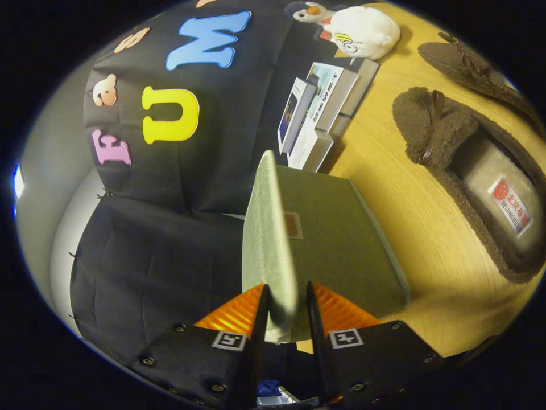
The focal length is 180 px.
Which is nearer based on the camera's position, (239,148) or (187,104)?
(187,104)

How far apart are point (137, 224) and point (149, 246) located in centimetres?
16.3

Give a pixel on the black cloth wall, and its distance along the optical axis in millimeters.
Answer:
(192,170), 763 millimeters

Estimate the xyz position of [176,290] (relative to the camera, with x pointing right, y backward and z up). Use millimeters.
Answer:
(-443, -651, -430)

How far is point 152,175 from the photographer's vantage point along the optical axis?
74.3 centimetres

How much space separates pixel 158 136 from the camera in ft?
2.009

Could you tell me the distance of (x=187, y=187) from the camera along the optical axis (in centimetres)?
82.1

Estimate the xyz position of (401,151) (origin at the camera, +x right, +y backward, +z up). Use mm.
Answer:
(193, -218, 96)

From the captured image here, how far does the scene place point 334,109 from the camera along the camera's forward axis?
30.7cm

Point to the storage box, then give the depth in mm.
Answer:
[340,238], 203 mm

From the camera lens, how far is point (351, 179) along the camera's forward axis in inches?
13.58

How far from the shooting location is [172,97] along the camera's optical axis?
0.499m

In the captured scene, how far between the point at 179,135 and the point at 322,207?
688 mm

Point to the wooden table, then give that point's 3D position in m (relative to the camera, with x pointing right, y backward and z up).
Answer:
(420, 227), at (0.192, -0.180, -0.033)

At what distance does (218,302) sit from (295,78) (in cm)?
107.9

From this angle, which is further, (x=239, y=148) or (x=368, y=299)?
(x=239, y=148)

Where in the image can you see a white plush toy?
(362, 28)

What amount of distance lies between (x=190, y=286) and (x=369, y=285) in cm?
78.0

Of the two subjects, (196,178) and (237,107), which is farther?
(196,178)

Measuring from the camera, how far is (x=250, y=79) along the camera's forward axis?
0.502 meters

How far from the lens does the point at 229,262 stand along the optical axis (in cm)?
81.6
